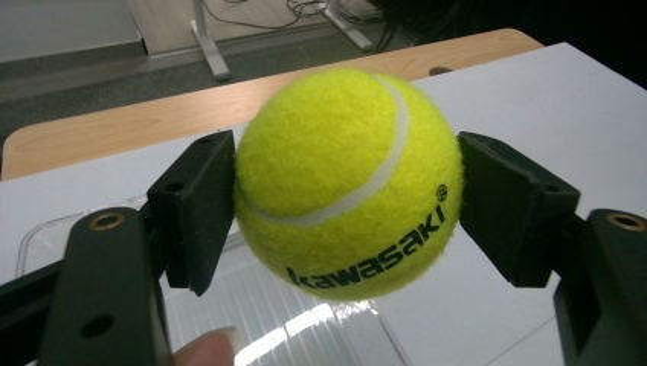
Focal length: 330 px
Report the depth value at point (484, 72). Report lengths in m. Roughly 0.484 m
What is the distance between the camera and the tray seen at (298, 324) in m? Roughly 0.230 m
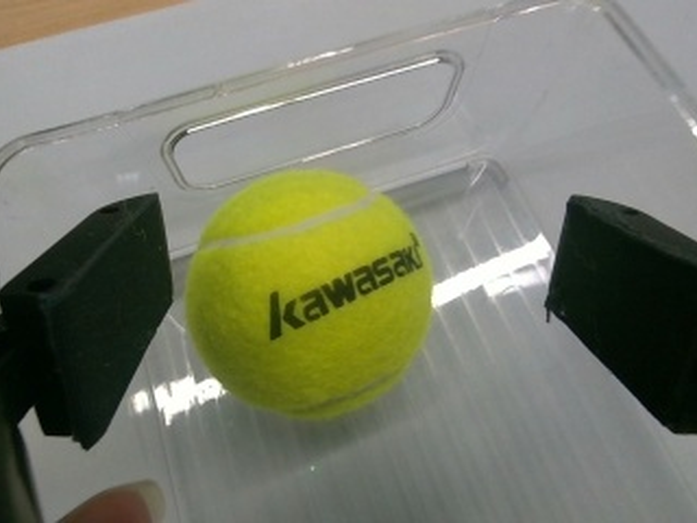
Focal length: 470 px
Report the depth value at point (508, 430). Report lengths in m. Roughly 0.149 m
What is the distance between the camera and the tennis ball seen at (308, 290) in m? Roughly 0.103 m
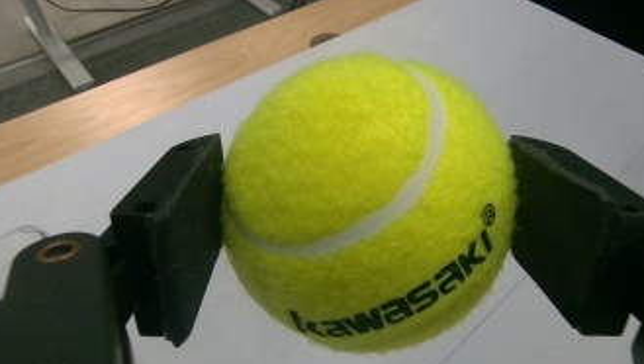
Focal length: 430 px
Report the depth value at point (120, 61). Report lengths in m. Roughly 1.613 m
What is the distance between the camera and the fuzzy yellow felt tennis ball seen at (367, 202) in m? Roughly 0.063 m
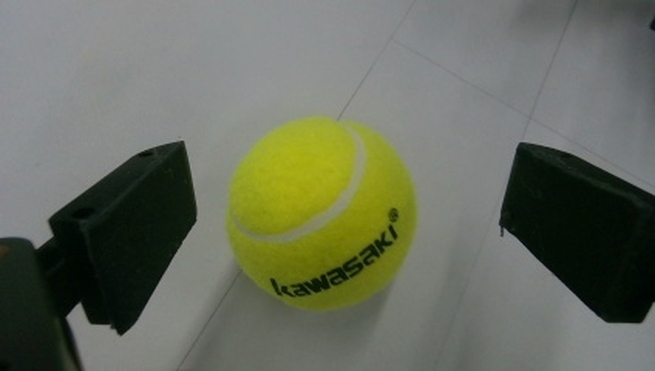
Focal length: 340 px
Report the depth value at the ball seen at (320, 211). Report lengths in m. Roughly 0.090 m
What is the distance between the camera and point (513, 331) in m? Roughly 0.150 m
